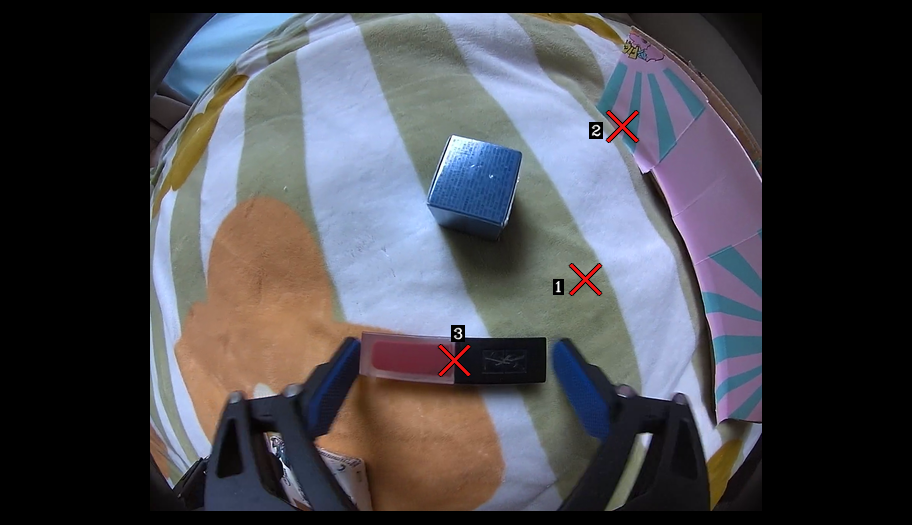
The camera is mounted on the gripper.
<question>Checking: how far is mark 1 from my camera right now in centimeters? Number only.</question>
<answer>11.2</answer>
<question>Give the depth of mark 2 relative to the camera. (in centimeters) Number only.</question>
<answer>12.9</answer>
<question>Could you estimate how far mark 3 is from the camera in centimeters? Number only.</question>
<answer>9.4</answer>
